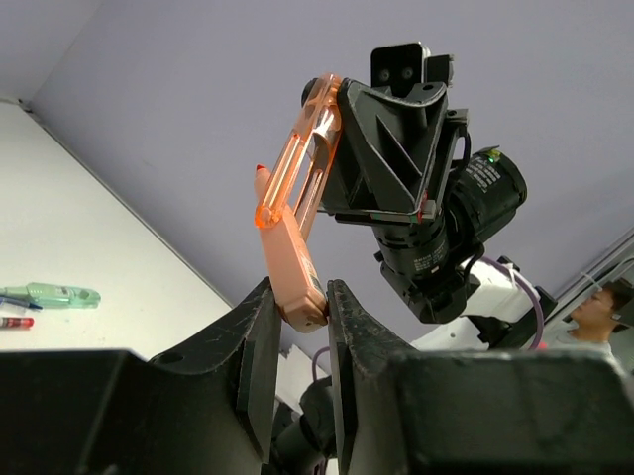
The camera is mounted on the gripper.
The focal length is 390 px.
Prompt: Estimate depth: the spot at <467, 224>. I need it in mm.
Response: The depth is 305 mm.

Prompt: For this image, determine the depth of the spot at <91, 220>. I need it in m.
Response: The camera is 0.616 m from the spot at <91, 220>.

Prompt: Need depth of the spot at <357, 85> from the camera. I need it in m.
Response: The spot at <357, 85> sits about 0.170 m away.

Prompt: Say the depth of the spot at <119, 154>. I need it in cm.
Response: 77.4 cm, roughly.

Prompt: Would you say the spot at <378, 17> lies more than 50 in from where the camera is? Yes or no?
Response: no

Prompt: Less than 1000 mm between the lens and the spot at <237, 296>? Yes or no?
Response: yes

